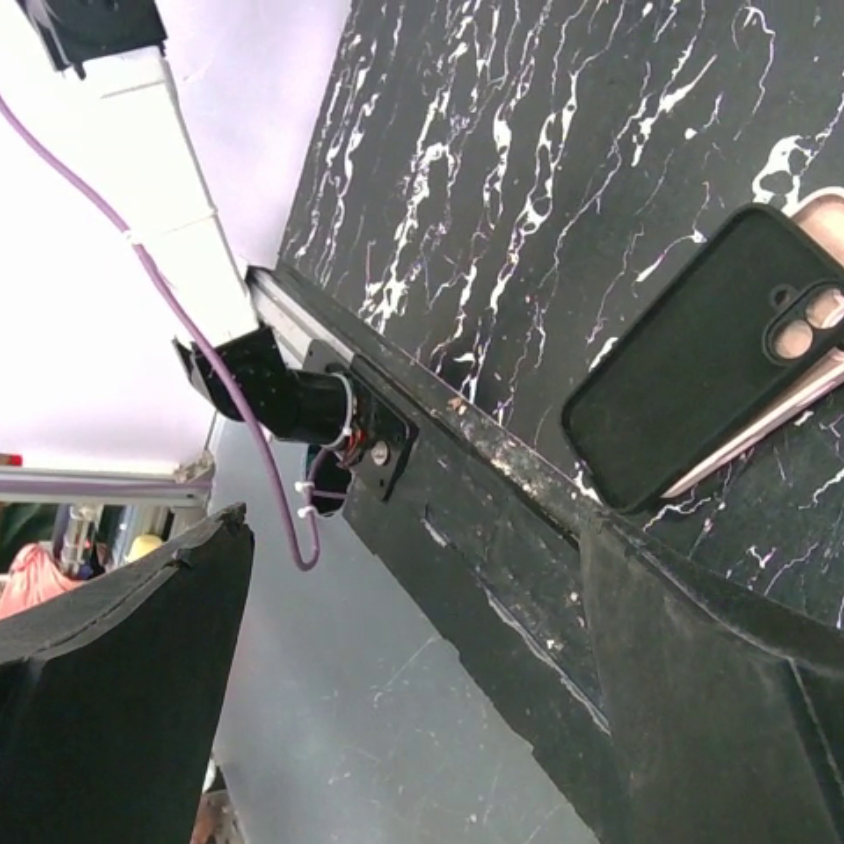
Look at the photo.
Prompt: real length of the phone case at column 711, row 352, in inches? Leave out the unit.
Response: 6.0

